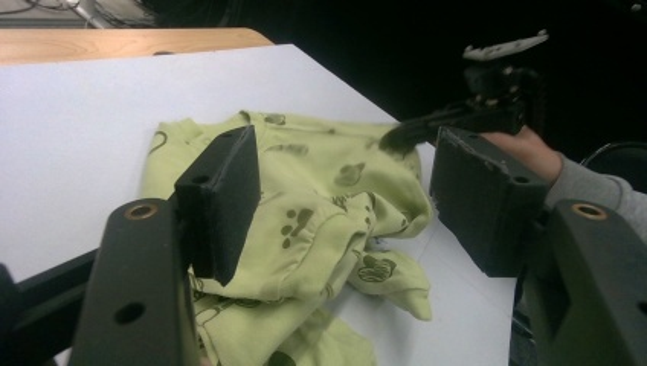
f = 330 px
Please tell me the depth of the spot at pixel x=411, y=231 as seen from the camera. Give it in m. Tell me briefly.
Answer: 0.299 m or so.
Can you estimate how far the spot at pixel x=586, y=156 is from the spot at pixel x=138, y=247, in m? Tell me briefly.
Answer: It's about 1.289 m.
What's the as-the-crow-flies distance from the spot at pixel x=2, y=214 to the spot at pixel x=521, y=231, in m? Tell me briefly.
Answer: They're about 0.277 m apart.
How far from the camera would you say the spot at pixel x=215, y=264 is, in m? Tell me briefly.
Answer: Estimated at 0.082 m.
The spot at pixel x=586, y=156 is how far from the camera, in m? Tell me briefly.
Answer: Estimated at 1.022 m.
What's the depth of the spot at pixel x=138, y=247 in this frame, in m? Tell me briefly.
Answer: I'd say 0.063 m.
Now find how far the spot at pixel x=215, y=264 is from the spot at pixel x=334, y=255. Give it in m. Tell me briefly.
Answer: Approximately 0.127 m.
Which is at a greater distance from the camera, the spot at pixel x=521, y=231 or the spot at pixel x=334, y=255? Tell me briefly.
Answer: My answer is the spot at pixel x=334, y=255.
